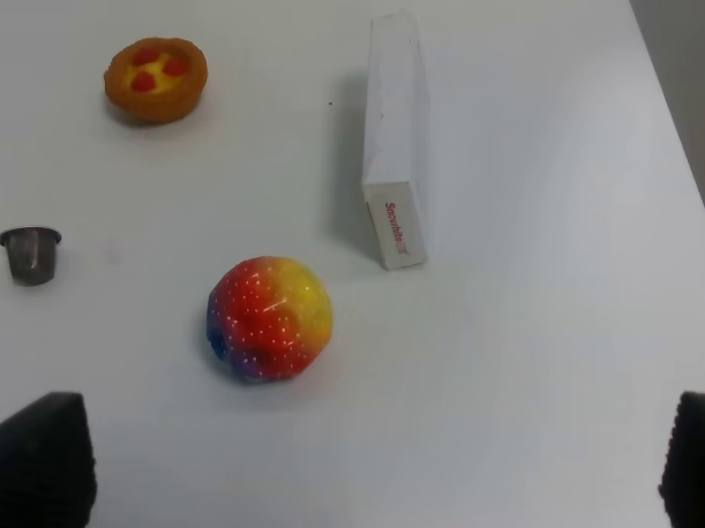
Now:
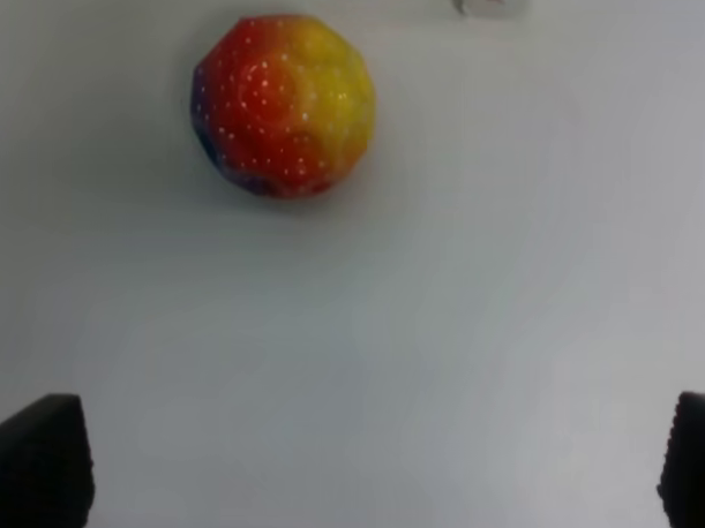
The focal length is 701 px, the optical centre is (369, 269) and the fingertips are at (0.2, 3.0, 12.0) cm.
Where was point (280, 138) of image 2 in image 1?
[269, 317]
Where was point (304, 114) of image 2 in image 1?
[283, 299]
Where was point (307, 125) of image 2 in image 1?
[286, 305]
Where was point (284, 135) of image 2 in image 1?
[271, 314]
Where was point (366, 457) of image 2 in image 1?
out of view
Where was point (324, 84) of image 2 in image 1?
[296, 282]
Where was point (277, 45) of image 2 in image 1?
[265, 265]
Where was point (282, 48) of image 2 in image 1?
[267, 266]
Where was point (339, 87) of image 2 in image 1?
[306, 286]
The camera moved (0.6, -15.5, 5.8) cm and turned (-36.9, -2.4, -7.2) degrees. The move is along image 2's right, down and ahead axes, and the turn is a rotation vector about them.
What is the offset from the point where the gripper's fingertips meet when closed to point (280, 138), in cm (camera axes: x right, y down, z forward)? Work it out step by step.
Match in image 1: (269, 317)
Lens distortion: small
Without the rotation = (269, 317) rotated by (36.9, 2.4, 7.2) degrees = (310, -198)
Parallax in y = -198 - 138 = -336 px
Pixels from centre = -198 - 269 = -467 px
Depth = (focal length * move down - pixels from centre * move ahead) / parallax = (701 * (-15.5) - (-467) * 5.8) / (-336) = (-10865.5 - (-2708.6)) / (-336) = -8156.9 / (-336) = 24.3 cm
Right of the camera = (x - centre x) * depth / focal length = (280 - 369) * 24.3 / 701 = -3.1 cm
Down from the camera = (y - centre y) * depth / focal length = (138 - 269) * 24.3 / 701 = -4.5 cm
Offset = (right, down, depth) - fingertips = (-3.1, -4.5, 24.3) - (0.2, 3.0, 12.0) = (-3.3, -7.5, 12.3) cm
Between the fingers? no
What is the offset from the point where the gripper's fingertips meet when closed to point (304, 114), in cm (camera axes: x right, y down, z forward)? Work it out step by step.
Match in image 1: (283, 299)
Lens distortion: small
Without the rotation = (283, 299) rotated by (36.9, 2.4, 7.2) degrees = (328, -222)
Parallax in y = -222 - 114 = -336 px
Pixels from centre = -222 - 269 = -491 px
Depth = (focal length * move down - pixels from centre * move ahead) / parallax = (701 * (-15.5) - (-491) * 5.8) / (-336) = (-10865.5 - (-2847.8)) / (-336) = -8017.7 / (-336) = 23.9 cm
Right of the camera = (x - centre x) * depth / focal length = (304 - 369) * 23.9 / 701 = -2.2 cm
Down from the camera = (y - centre y) * depth / focal length = (114 - 269) * 23.9 / 701 = -5.3 cm
Offset = (right, down, depth) - fingertips = (-2.2, -5.3, 23.9) - (0.2, 3.0, 12.0) = (-2.4, -8.3, 11.9) cm
Between the fingers? no
